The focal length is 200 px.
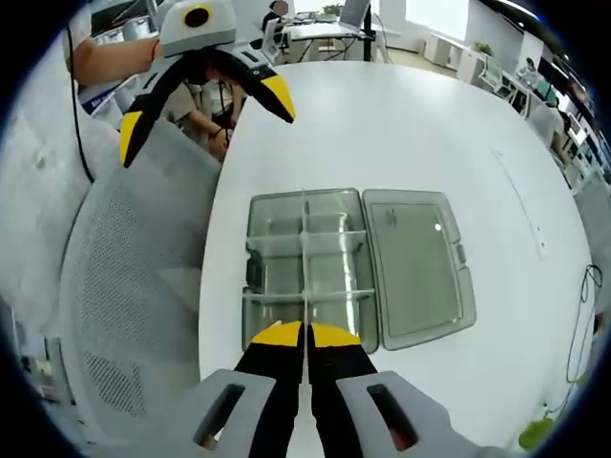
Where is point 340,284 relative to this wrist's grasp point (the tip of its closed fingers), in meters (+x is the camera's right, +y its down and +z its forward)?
(0.032, -0.008, 0.080)

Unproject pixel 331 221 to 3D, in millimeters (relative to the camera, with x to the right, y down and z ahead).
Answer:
(30, -13, 236)

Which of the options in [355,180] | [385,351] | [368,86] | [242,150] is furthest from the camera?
[368,86]

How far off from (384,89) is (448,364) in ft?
1.855

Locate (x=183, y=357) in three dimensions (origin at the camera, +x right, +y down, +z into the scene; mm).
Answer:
(-149, 151, 178)

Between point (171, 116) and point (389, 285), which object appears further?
point (171, 116)

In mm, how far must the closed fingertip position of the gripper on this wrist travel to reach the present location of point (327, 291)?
80

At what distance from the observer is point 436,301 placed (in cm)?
16.4

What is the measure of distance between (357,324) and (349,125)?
12.46 inches

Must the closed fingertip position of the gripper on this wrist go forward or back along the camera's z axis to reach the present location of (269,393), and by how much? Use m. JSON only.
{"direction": "back", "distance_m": 0.079}

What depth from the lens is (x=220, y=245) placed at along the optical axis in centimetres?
24.0

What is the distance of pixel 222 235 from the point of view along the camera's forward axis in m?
0.246

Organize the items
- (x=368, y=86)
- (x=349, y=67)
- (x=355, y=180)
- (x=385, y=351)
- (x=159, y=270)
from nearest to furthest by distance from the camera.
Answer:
(x=385, y=351), (x=159, y=270), (x=355, y=180), (x=368, y=86), (x=349, y=67)

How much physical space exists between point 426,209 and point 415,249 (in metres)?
0.054

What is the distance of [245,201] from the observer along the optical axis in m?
0.266

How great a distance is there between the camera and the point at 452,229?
188 millimetres

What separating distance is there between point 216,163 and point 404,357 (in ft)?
1.244

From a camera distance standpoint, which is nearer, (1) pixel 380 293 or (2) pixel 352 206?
(1) pixel 380 293

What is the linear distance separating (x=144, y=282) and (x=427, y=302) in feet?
1.024

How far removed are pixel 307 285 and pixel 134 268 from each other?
0.686 feet

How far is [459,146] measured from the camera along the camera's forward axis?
0.284 metres

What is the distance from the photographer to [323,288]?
0.673 ft

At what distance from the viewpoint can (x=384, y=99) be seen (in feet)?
1.177

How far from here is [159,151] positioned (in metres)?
0.209

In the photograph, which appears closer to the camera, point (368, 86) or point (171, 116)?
point (368, 86)

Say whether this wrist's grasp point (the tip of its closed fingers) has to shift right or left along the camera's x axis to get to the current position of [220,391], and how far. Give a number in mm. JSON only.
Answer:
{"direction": "left", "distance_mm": 31}

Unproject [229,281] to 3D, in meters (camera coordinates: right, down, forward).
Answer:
(-0.089, 0.056, 0.219)
